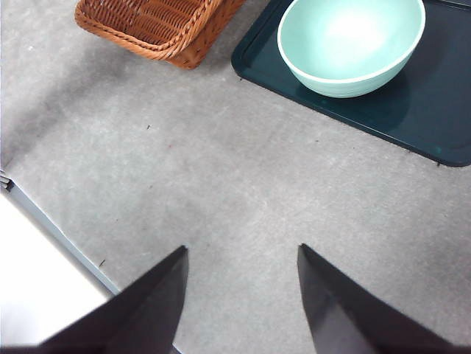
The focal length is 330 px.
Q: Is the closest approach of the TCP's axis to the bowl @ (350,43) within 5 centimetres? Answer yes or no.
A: no
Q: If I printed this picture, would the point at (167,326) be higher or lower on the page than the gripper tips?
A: lower
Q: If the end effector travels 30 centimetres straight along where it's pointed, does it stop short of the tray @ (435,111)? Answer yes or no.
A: no
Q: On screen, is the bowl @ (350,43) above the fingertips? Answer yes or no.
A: yes
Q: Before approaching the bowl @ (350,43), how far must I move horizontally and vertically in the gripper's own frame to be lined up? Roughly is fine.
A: right by 11 centimetres, then up by 7 centimetres
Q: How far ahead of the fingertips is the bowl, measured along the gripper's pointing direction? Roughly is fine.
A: approximately 26 centimetres
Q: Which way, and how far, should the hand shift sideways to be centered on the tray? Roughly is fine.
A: right by 17 centimetres
